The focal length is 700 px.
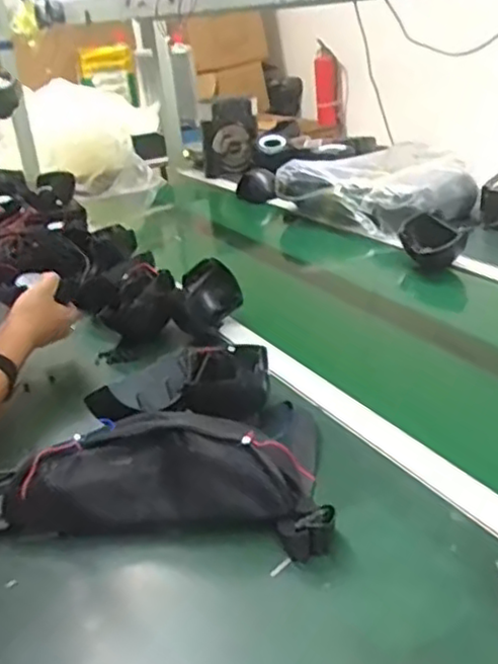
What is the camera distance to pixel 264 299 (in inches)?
75.23

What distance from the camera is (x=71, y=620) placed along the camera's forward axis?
0.580 metres

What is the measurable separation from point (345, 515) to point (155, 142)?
1.808 metres

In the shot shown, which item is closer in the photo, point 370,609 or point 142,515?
point 370,609

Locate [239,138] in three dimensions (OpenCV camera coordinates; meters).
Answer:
(-0.027, -0.551, 1.977)

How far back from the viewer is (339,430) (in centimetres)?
76.6

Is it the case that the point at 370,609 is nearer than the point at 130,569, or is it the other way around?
the point at 370,609

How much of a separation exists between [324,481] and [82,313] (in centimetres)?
57.0

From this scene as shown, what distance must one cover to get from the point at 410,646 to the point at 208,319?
0.597 metres

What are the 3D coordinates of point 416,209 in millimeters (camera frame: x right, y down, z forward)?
(321, -236, 1326)

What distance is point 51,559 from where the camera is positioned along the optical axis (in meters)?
0.644

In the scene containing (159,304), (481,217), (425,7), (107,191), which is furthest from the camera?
(107,191)

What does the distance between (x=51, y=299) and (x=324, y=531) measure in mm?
514

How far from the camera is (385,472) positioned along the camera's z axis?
0.696 meters

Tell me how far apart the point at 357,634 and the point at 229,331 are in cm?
55.3

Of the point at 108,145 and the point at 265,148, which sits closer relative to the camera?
the point at 265,148

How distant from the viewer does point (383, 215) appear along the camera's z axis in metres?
1.380

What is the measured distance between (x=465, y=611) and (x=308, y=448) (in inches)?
9.59

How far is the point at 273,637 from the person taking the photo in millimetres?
534

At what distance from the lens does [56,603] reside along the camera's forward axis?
598 millimetres

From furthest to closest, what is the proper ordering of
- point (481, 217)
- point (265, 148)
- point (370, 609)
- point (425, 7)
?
1. point (265, 148)
2. point (481, 217)
3. point (425, 7)
4. point (370, 609)

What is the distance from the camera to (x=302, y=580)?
0.585m

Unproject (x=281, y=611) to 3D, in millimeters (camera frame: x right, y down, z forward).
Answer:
(26, 218, 559)
